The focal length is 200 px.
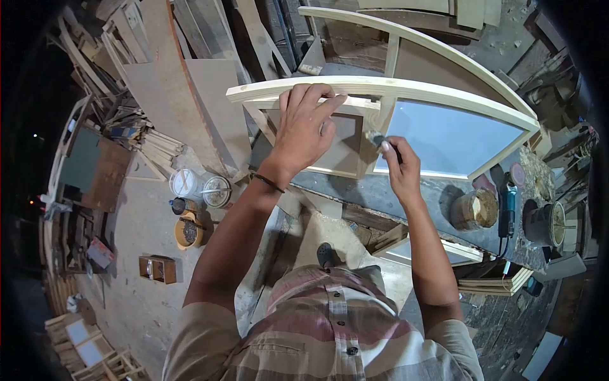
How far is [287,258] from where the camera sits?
1.310 m

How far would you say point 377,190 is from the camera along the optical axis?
598 mm

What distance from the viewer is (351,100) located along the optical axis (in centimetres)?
27.9

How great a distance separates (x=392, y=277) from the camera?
3.765ft

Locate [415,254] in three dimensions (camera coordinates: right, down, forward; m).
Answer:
(0.215, 0.118, 0.326)

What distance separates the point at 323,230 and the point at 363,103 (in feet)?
3.711

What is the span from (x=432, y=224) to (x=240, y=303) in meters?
1.144

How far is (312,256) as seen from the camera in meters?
1.281

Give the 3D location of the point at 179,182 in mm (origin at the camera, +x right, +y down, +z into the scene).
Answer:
(-757, -67, 1033)

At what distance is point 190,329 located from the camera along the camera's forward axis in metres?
0.170

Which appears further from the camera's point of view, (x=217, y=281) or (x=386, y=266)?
(x=386, y=266)

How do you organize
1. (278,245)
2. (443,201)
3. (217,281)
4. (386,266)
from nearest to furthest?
1. (217,281)
2. (443,201)
3. (386,266)
4. (278,245)

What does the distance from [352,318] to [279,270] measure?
1103mm

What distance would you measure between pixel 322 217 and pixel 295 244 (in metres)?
0.268

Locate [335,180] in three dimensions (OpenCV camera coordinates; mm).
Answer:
(101, -40, 629)

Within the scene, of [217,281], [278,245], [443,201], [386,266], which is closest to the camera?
[217,281]

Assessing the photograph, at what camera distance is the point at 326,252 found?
1269 mm

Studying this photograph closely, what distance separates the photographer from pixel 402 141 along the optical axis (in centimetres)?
30.4

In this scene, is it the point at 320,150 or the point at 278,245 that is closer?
the point at 320,150

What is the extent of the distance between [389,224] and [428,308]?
2.692 ft

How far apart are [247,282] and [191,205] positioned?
0.619m

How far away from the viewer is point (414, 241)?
12.83 inches
